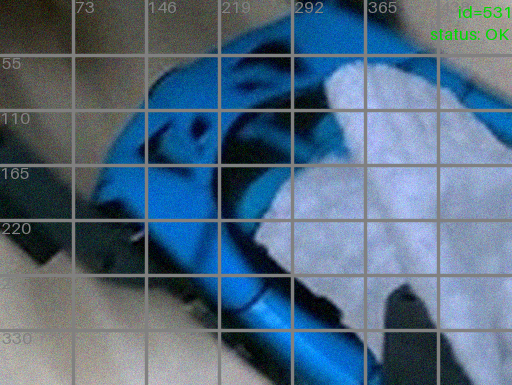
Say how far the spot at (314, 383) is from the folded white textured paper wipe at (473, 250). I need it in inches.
1.5
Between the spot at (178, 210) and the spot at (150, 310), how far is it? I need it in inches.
1.2
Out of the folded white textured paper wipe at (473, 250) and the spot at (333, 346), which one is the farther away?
spot at (333, 346)
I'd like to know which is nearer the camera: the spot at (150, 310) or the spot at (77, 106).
spot at (150, 310)
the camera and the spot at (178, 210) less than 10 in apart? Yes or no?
Yes.
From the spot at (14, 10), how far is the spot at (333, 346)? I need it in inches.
6.4
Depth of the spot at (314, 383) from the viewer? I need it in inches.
4.8
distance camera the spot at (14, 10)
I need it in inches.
9.8
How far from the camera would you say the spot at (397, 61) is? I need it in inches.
6.5
